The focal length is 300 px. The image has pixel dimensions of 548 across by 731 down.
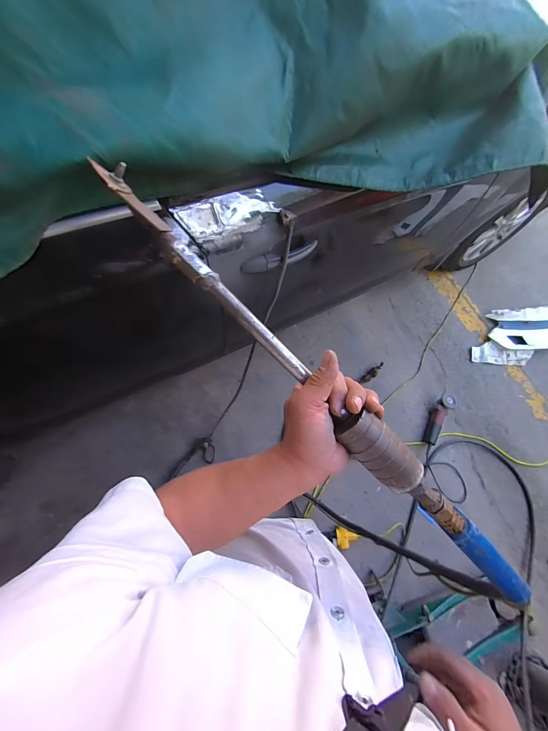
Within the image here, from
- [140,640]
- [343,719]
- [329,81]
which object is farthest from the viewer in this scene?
[329,81]

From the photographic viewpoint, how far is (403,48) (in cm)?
55.5

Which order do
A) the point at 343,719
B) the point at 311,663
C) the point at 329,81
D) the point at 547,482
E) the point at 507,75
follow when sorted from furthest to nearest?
the point at 547,482 → the point at 507,75 → the point at 329,81 → the point at 311,663 → the point at 343,719

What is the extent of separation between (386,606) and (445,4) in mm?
1676

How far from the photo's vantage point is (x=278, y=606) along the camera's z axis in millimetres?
226

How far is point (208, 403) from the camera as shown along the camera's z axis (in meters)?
1.471

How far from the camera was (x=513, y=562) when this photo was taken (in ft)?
4.073

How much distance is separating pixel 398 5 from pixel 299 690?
93.4 centimetres

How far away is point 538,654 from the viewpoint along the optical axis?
114.7 centimetres

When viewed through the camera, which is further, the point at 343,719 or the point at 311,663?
the point at 311,663

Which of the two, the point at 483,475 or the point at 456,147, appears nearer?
the point at 456,147

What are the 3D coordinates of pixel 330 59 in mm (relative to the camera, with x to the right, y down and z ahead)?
(105, -568, 559)

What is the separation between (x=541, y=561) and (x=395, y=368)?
3.326 feet

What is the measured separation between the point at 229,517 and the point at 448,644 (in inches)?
50.73

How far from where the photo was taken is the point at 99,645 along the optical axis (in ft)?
0.467

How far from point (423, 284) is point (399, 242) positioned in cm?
29.0

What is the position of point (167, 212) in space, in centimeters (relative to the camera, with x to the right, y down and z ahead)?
(-22.7, -32.7, 64.1)

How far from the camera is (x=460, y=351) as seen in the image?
1.591 meters

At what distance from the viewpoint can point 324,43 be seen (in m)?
0.549

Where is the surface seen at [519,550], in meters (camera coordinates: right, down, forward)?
(1.046, 0.785, 1.278)

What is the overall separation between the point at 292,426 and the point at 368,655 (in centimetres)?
20.6

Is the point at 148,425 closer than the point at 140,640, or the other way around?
the point at 140,640

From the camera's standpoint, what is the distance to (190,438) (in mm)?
1381
